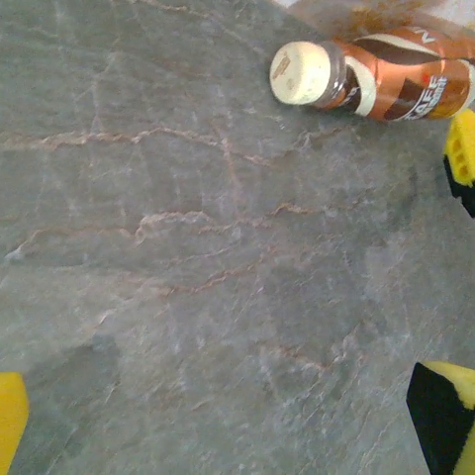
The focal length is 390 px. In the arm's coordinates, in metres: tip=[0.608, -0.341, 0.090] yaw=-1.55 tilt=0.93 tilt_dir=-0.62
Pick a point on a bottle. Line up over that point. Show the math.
Bottle: at (406, 73)
Where the gripper would land: (106, 367)
Gap right in the picture ~ 0.154 m
Gap up in the picture ~ 0.161 m
Picture right, in the arm's axes = (cos(yaw), sin(yaw)) = (cos(-1.55), sin(-1.55)) = (0.021, -1.000)
Picture up, in the arm's axes = (-sin(yaw), cos(yaw)) = (1.000, 0.021)
Move = gap right * picture right + gap up * picture up = 0.154 * (0.021, -1.000) + 0.161 * (1.000, 0.021) = (0.164, -0.151) m
New position = tip + move = (0.608, -0.341) + (0.164, -0.151) = (0.772, -0.492) m
Distance to move = sqrt(0.164**2 + (-0.151)**2) = 0.223 m
Lined up before the move (within 0.02 m)? 0.223 >= 0.02, so no
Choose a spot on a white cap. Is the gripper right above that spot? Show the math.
White cap: at (300, 66)
Where the gripper would land: (106, 367)
Gap right in the picture ~ 0.086 m
Gap up in the picture ~ 0.149 m
Picture right, in the arm's axes = (cos(yaw), sin(yaw)) = (cos(-1.55), sin(-1.55)) = (0.021, -1.000)
Picture up, in the arm's axes = (-sin(yaw), cos(yaw)) = (1.000, 0.021)
Move = gap right * picture right + gap up * picture up = 0.086 * (0.021, -1.000) + 0.149 * (1.000, 0.021) = (0.151, -0.083) m
New position = tip + move = (0.608, -0.341) + (0.151, -0.083) = (0.759, -0.424) m
Distance to move = sqrt(0.151**2 + (-0.083)**2) = 0.172 m
Lined up (within 0.02 m)? 0.172 >= 0.02, so no
